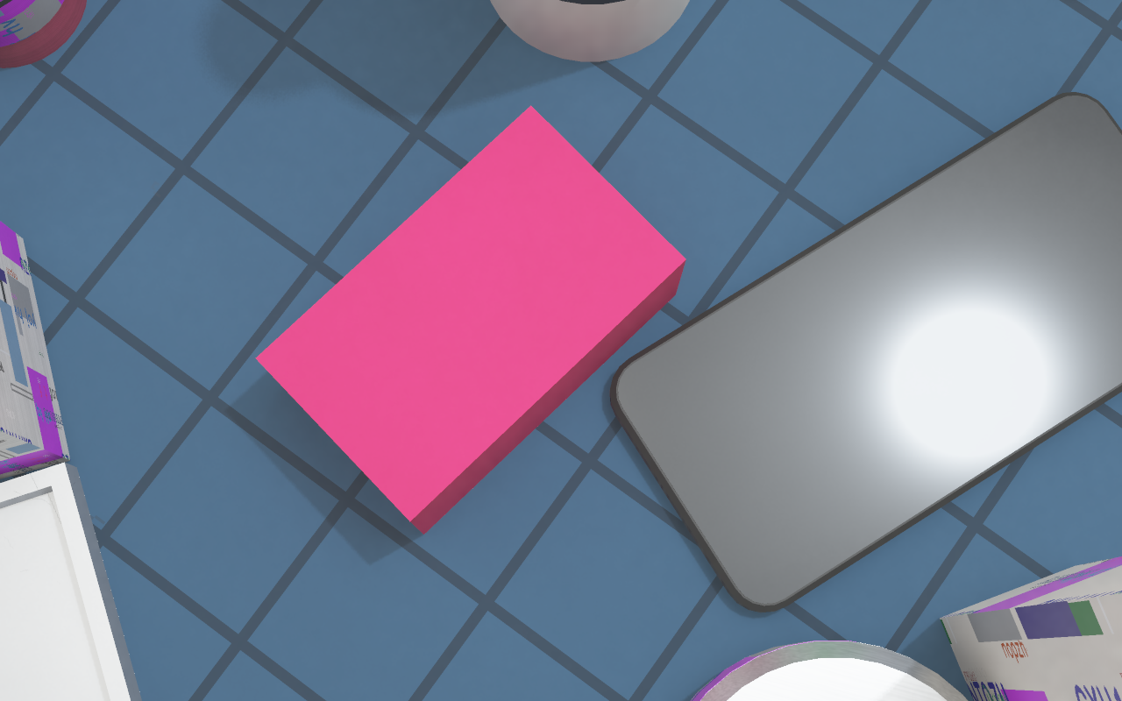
[request] Give me the range from the camera to the block at (x=476, y=319). (Unit: centimeters)
[reply] 40.0cm
[request] What's the distance to pixel (x=576, y=296) from the camera position (centimeters)?
[reply] 40.1cm
[request] Estimate how far the phone at (x=891, y=358) lies from the block at (x=476, y=319) in the physical scene. (Unit: centimeters)
[reply] 11.0cm
[request] I want to know how far pixel (x=929, y=269) is from the camera. (Unit: centimeters)
[reply] 43.3cm
[request] Is the phone at (x=891, y=358) at a shallower depth than pixel (x=1050, y=619)? (Y/N)
[reply] N
[request] What is the depth value of pixel (x=132, y=270) (centimeters)?
[reply] 44.2cm
[request] Find the distance between pixel (x=780, y=385) and the camera. (Unit: centimeters)
[reply] 42.8cm
